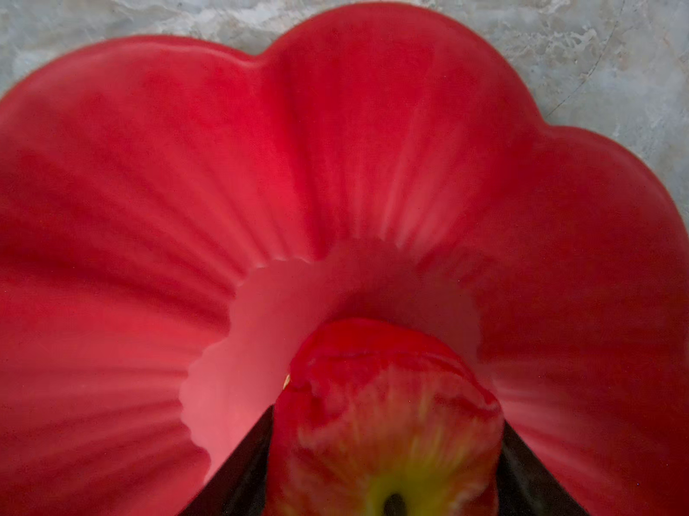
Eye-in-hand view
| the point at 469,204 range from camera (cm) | 11.1 |
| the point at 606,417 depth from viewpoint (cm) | 10.4 |
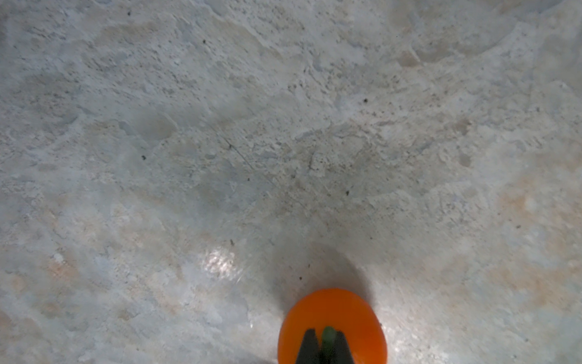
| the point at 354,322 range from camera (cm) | 10.2 |
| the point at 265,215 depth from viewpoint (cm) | 12.4 |
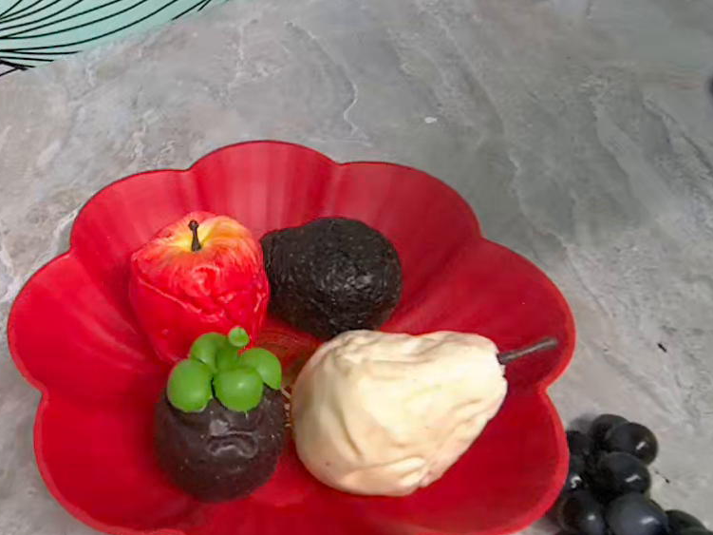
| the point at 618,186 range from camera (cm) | 48.8 |
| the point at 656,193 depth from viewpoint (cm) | 48.8 |
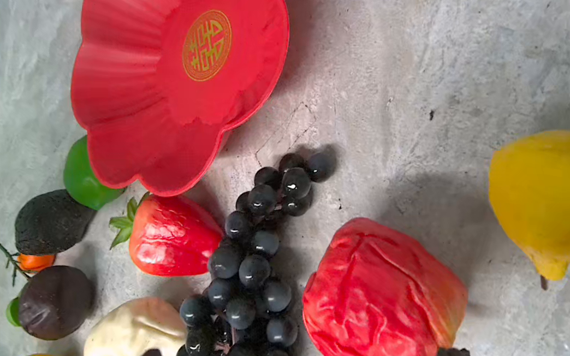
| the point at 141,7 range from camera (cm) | 35.1 |
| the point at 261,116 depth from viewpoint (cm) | 27.8 |
